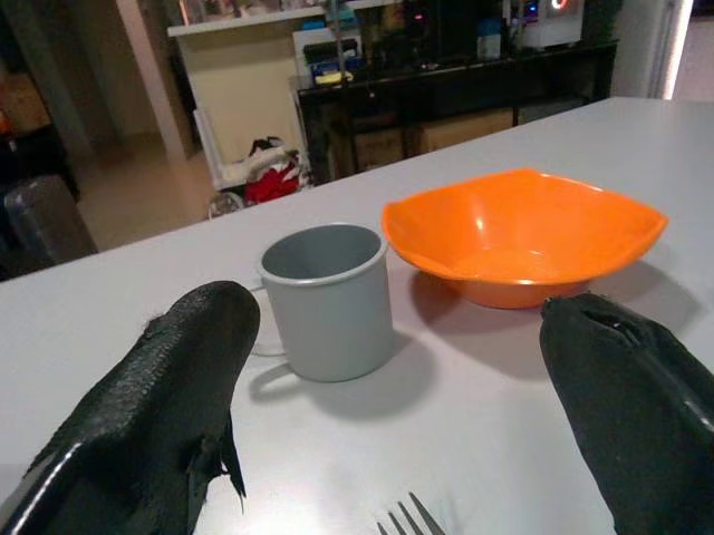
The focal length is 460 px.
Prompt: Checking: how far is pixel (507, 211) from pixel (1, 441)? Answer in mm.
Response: 411

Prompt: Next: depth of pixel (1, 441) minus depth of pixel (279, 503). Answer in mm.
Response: 59

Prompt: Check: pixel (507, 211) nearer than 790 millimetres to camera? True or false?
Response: true

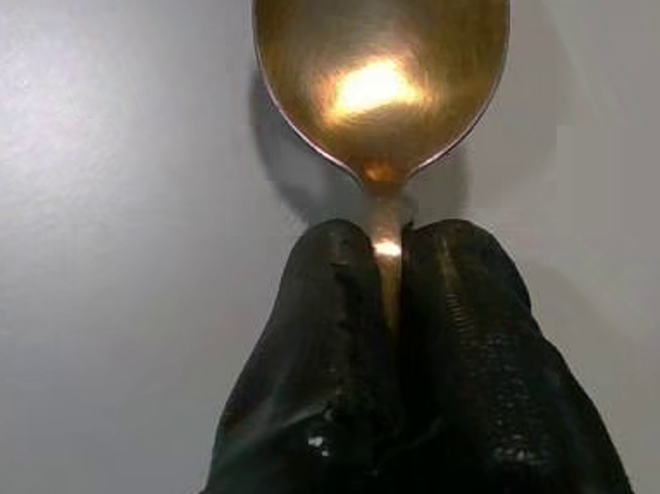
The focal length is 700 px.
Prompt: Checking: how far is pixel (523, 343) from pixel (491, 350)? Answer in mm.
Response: 3

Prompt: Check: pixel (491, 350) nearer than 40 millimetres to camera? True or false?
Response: false

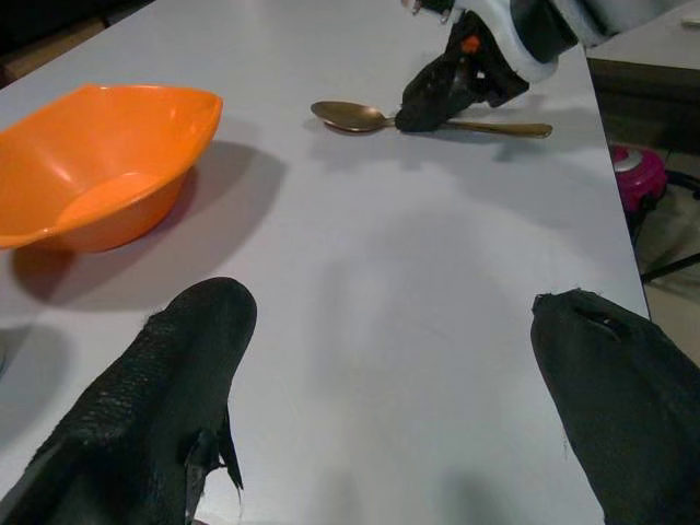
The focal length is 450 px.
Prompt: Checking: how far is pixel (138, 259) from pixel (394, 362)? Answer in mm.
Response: 185

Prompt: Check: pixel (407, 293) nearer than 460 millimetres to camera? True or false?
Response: true

